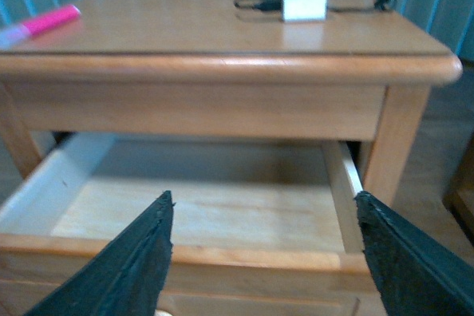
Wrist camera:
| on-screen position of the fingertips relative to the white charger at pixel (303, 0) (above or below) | below |
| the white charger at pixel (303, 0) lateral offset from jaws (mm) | right by 69 |
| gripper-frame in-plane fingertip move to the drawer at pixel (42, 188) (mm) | left by 224, then down by 168 |
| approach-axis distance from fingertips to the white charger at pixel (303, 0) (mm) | 300 |
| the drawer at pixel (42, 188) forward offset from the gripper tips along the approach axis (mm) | 198 |
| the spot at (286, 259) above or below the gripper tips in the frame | below |
